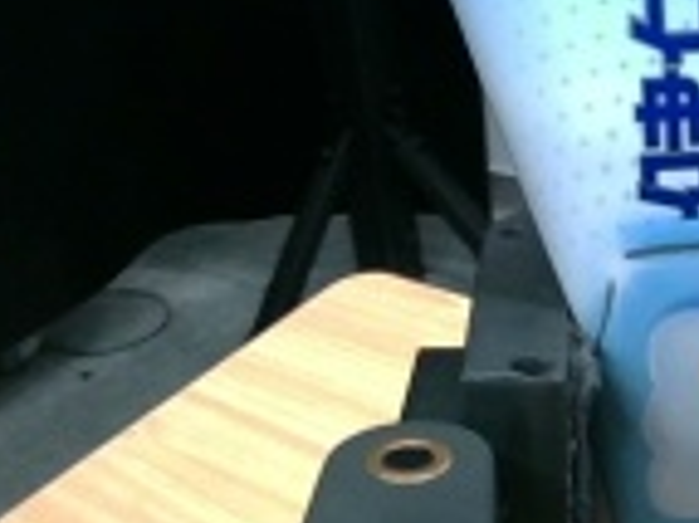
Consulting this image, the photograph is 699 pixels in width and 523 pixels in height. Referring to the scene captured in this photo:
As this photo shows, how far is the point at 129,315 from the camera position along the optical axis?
1.80m

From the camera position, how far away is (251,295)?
1.79 metres

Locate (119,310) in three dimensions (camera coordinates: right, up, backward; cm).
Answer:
(-35.3, -7.7, -181.7)

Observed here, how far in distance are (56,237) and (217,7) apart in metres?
0.40

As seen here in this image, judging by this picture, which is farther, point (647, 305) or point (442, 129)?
point (442, 129)

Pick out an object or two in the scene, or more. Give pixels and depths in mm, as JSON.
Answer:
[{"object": "soft tube", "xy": [691, 7], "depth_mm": 73}]

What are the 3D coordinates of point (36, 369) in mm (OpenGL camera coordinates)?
(-447, -158, -1710)

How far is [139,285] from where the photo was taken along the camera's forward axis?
1876 mm

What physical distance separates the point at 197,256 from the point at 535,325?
6.128 ft

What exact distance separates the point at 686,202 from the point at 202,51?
158.8cm

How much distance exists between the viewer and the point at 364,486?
6.9 cm

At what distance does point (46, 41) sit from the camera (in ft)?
4.73

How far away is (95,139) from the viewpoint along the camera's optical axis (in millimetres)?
1545

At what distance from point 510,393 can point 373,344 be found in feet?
1.65

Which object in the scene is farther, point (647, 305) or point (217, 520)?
point (217, 520)

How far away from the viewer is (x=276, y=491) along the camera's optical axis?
1.599 feet

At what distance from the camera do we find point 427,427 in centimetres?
7.5

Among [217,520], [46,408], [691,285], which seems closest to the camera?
[691,285]
